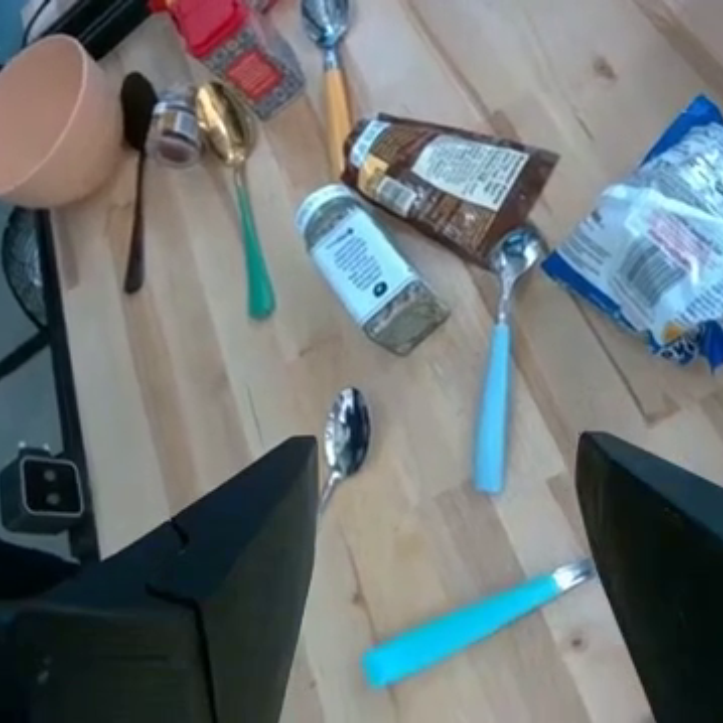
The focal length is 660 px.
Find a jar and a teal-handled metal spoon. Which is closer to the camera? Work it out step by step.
Jar: at (391, 303), depth: about 35.7 cm
Teal-handled metal spoon: at (222, 111), depth: about 49.7 cm
Comparison: 35.7 < 49.7
Closer: jar
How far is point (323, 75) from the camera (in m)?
0.488
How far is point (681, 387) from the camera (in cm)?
31.7
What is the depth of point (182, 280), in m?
0.499
